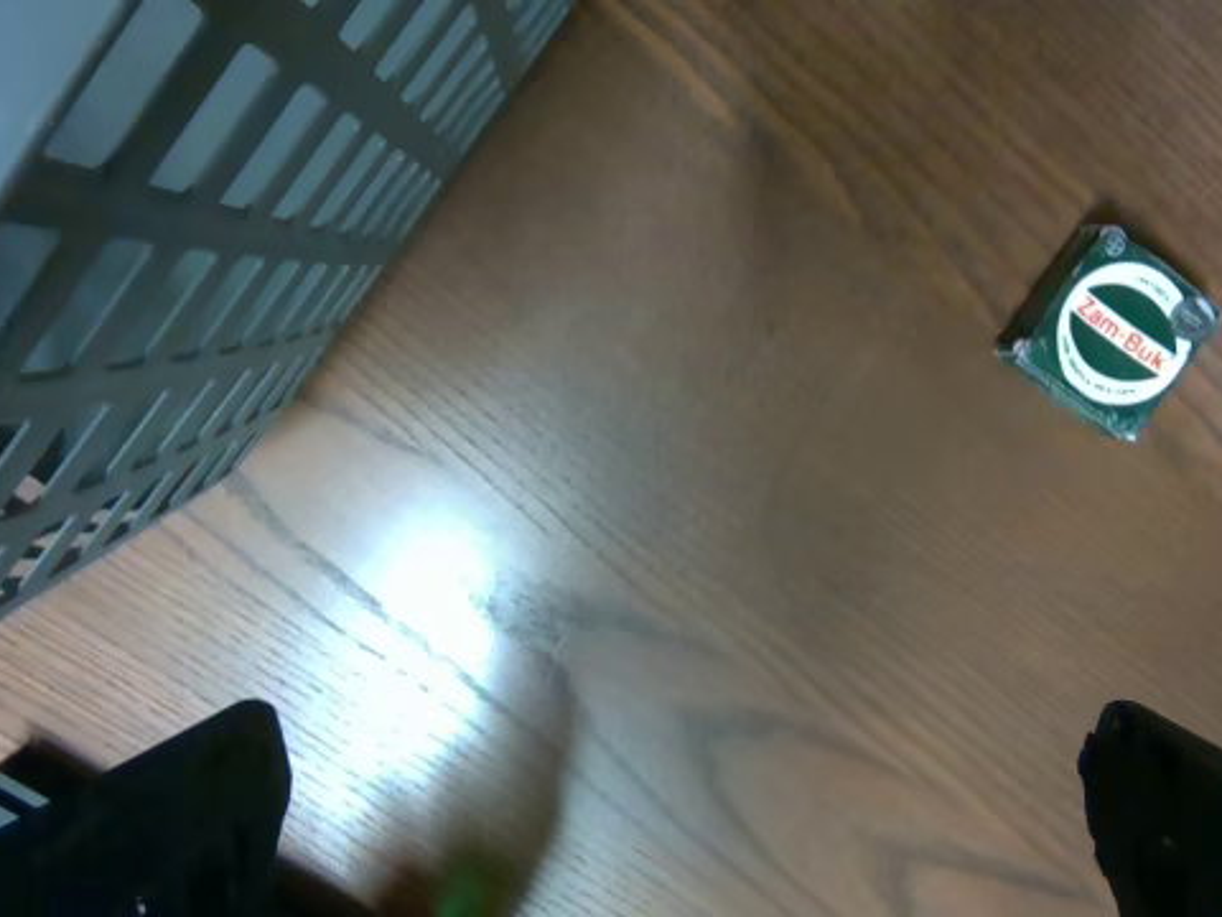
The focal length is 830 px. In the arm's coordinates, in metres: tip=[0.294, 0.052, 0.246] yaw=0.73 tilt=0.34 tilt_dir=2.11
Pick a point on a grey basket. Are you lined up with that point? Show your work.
Grey basket: at (98, 329)
Going straight down, the gripper lands at: (634, 465)
Gap right in the image ≈ -0.098 m
Gap up in the image ≈ 0.049 m
Image right, in the arm's axes = (cos(yaw), sin(yaw)) = (cos(0.73), sin(0.73)) = (0.745, 0.667)
Image up, in the arm's axes = (-sin(yaw), cos(yaw)) = (-0.667, 0.745)
Move = gap right · image right + gap up · image up = -0.098 · (0.745, 0.667) + 0.049 · (-0.667, 0.745) = (-0.106, -0.029) m
Goal = tip + move = (0.294, 0.052) + (-0.106, -0.029) = (0.188, 0.023) m
Length of the move = √((-0.106)² + (-0.029)²) = 0.110 m
Lined up (within 0.02 m)? 0.110 ≥ 0.02, so no
